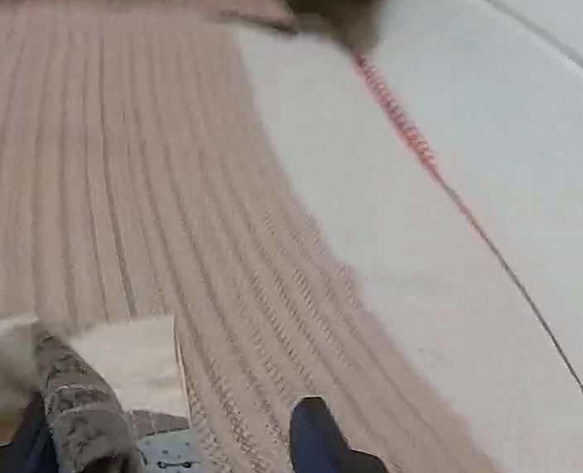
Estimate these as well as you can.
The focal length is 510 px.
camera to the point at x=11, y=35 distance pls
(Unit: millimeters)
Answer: It's 333 millimeters away.
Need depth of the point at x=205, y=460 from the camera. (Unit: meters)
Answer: The point at x=205, y=460 sits about 0.146 meters away.
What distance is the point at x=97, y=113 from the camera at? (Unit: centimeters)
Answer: Close to 28.8 centimeters.
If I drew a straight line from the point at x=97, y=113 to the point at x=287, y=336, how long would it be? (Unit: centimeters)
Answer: The distance is about 18.2 centimeters.
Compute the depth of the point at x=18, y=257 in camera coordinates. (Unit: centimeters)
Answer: 19.4 centimeters from the camera.
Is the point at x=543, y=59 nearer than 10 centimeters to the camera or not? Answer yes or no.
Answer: No.
